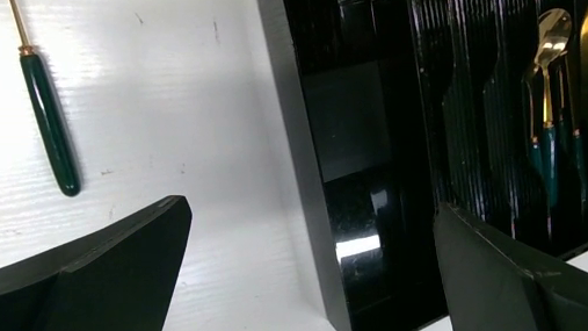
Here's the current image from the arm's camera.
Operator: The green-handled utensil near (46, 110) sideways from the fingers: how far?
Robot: 6.0 inches to the left
